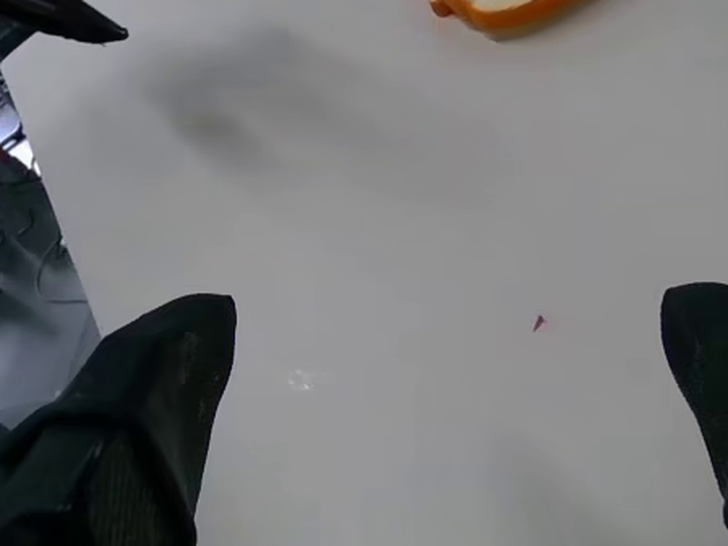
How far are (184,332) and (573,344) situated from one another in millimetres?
179

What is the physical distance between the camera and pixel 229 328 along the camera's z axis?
0.101m

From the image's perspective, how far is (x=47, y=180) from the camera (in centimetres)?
49.4

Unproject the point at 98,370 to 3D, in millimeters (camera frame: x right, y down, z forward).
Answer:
(-30, 11, 73)

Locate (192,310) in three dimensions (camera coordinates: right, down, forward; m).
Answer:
(-0.024, 0.005, 0.090)

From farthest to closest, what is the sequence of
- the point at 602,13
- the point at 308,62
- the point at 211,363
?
the point at 308,62
the point at 602,13
the point at 211,363

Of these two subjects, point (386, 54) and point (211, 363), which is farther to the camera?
point (386, 54)

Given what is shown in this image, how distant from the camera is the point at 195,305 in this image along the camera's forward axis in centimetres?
9.2

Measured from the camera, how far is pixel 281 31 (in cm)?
45.3

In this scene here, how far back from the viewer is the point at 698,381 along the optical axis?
8.6 cm

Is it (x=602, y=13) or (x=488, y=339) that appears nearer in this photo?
(x=488, y=339)

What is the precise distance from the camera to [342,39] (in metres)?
0.413

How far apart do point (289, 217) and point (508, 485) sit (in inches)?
7.21

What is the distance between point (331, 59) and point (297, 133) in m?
0.064

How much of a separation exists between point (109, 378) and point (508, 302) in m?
0.200

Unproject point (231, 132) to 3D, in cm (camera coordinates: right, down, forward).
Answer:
(-8.5, -9.1, 41.3)

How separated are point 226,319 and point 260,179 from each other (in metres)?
0.282

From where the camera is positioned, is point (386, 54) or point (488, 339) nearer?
point (488, 339)

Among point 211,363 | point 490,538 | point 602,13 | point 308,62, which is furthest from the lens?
point 308,62

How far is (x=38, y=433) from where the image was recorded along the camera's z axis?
0.066 metres

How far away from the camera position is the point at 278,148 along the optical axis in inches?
14.92

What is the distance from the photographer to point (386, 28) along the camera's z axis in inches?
15.69
